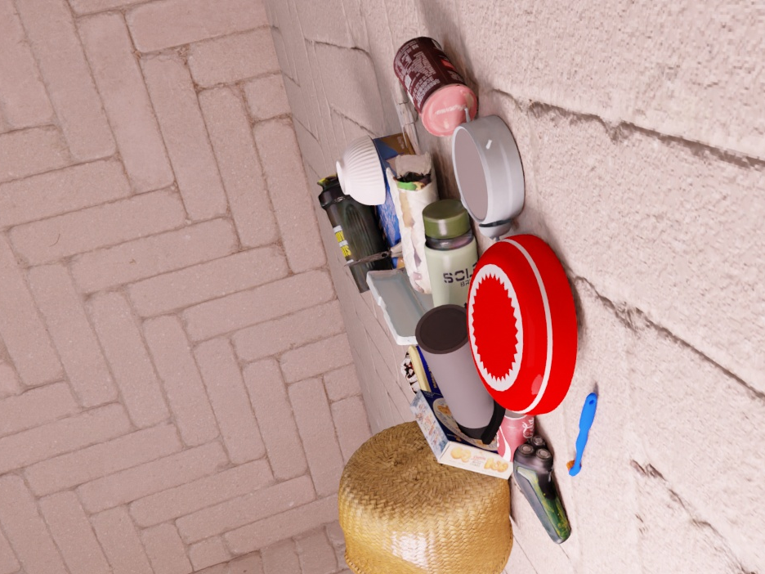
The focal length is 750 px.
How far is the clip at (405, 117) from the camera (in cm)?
120.0
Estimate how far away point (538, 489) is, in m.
1.000
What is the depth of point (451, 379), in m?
1.042
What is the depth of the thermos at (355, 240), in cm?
136.2
